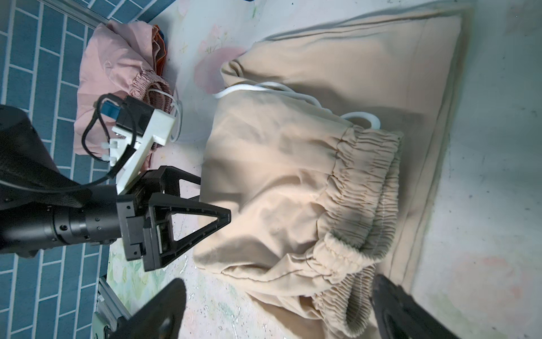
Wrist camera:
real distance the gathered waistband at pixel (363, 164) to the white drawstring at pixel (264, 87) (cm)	13
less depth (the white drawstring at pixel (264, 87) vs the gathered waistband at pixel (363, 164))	gathered waistband
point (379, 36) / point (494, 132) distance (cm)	12
